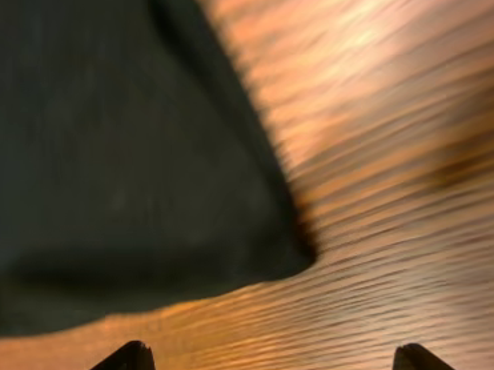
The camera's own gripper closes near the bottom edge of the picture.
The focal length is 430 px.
| approach-axis distance from the jaw tips to the black soft-fabric garment @ <69, 196> | 0.09 metres |
| side offset from the fingertips to the black soft-fabric garment @ <69, 196> | Left: 0.08 metres |
